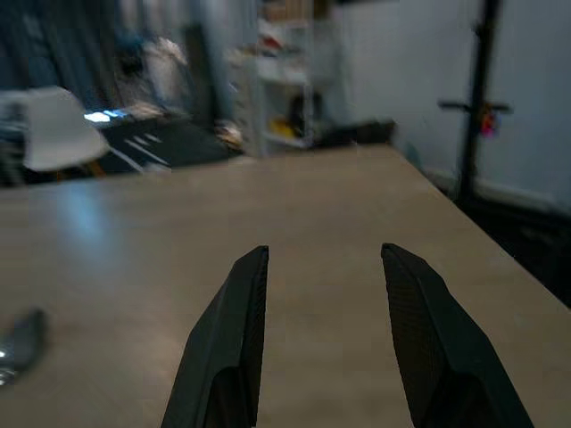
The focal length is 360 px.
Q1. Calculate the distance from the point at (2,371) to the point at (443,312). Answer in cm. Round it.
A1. 33 centimetres

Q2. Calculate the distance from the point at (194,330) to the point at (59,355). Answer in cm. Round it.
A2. 29 centimetres

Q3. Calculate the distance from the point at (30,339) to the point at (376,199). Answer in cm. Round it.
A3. 40 centimetres

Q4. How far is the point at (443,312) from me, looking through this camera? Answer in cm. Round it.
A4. 7 centimetres

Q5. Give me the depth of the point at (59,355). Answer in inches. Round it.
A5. 12 inches

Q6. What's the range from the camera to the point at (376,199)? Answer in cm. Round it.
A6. 49 centimetres

